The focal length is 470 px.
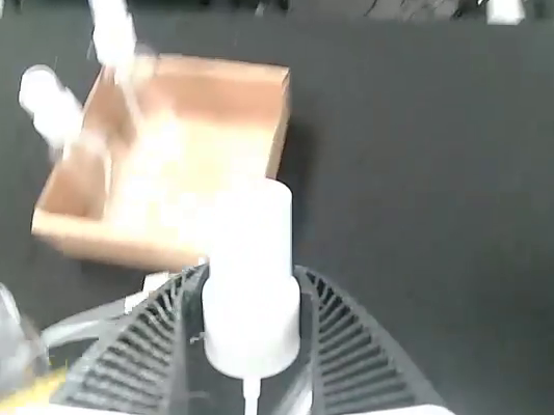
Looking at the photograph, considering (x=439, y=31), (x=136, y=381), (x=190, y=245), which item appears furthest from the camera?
(x=439, y=31)

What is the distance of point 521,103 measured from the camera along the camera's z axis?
1.248 feet

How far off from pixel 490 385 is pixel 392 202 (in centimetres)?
13.7

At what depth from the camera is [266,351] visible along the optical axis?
11.8cm

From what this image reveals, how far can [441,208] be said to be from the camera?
351 mm

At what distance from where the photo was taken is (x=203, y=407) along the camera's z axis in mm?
309

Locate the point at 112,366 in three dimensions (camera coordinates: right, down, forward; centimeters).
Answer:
(-3.2, 3.1, 9.2)

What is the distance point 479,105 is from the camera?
38.3 cm

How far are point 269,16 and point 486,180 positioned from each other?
0.243m

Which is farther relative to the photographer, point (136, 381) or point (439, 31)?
point (439, 31)

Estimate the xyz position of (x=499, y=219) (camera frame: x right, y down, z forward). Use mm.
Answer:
(162, 9, 345)

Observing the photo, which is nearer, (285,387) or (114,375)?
(114,375)

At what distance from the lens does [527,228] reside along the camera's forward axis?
1.116 ft

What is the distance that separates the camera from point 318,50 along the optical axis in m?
0.419

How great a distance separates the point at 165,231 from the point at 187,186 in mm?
41

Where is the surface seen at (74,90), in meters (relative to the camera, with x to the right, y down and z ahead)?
(-0.183, -0.106, 0.426)

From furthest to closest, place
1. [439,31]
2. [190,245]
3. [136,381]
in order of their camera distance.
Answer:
[439,31] → [190,245] → [136,381]

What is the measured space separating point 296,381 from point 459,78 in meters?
0.276

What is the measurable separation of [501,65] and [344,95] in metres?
0.133

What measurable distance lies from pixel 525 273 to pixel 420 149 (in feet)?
0.383

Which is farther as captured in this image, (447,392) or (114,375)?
(447,392)

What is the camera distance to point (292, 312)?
117 mm

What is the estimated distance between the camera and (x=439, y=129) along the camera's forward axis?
37.8cm
